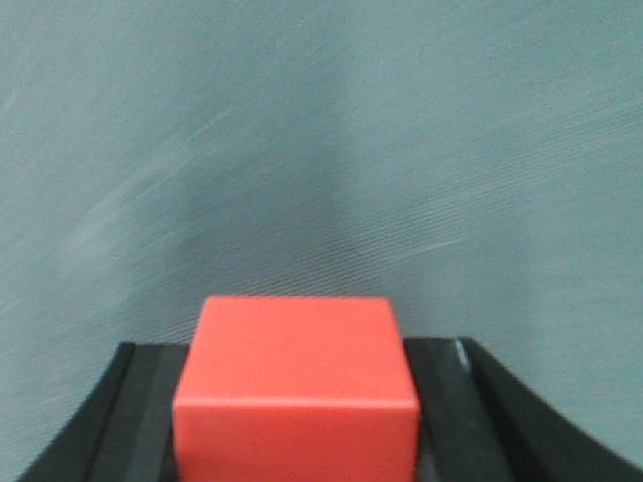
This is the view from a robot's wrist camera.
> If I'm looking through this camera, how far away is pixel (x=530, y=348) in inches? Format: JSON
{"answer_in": 8.4}
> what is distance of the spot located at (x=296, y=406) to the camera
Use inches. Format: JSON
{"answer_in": 3.5}
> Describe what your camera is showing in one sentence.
A bright red, box-shaped block sits between the dark fingers of my gripper, with a blurry grey-green surface behind it.
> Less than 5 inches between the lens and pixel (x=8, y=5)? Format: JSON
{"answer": false}
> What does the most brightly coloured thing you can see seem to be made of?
Smooth plastic, by its look
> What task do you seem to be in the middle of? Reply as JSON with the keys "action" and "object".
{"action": "holding or moving", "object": "red block"}
